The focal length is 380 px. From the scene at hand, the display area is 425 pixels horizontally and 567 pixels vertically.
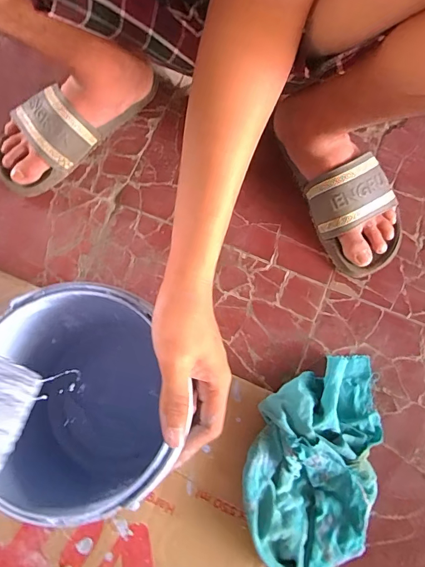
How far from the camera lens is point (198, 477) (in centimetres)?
45.1

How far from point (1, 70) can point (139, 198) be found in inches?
13.00

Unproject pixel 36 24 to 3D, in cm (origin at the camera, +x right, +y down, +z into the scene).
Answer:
(-17.5, -25.8, 38.8)

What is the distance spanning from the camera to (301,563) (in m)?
0.401

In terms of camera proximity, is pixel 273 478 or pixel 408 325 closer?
pixel 273 478

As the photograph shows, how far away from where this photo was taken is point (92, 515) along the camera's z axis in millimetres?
279

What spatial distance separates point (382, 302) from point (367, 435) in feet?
0.571

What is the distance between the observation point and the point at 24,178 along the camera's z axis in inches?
21.26

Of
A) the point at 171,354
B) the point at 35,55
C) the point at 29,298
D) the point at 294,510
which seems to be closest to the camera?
the point at 171,354

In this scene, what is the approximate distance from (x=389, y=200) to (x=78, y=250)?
0.426 meters

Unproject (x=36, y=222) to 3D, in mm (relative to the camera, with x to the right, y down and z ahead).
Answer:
(-252, -87, 550)

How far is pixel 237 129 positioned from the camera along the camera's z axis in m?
0.305

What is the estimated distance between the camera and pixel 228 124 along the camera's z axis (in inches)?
11.88

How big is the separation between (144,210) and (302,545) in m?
0.457

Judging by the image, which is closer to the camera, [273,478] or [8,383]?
[8,383]

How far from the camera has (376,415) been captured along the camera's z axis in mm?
469

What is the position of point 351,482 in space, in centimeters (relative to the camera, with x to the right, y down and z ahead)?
(15.7, 22.6, 43.2)

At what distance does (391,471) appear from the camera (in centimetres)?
45.9

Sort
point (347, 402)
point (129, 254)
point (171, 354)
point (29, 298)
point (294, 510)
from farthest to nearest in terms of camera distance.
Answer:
point (129, 254) → point (347, 402) → point (294, 510) → point (29, 298) → point (171, 354)

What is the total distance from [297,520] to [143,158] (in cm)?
51.9

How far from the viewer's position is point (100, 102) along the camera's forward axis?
0.513 m

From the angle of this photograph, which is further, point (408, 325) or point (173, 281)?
point (408, 325)

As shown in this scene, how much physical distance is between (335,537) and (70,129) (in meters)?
0.598
